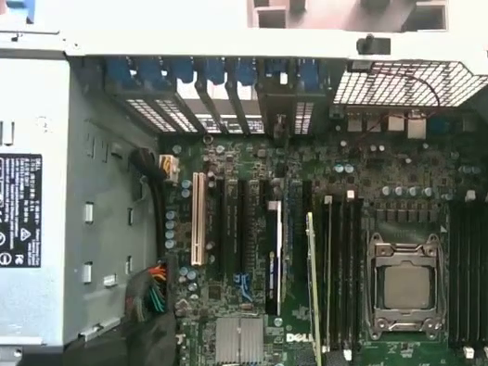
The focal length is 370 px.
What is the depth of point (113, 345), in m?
0.228
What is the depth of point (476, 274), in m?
0.356
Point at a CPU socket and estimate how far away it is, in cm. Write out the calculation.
Position in the image: (404, 280)
Edge pixels: (405, 244), (405, 331)
Apparent span = 331 - 244 = 87 px
Physical span ≈ 8.3 cm
Distance from the camera = focal length * physical span / apparent span = 370 * 8.3 / 87 = 35.3 cm
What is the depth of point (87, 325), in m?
0.230
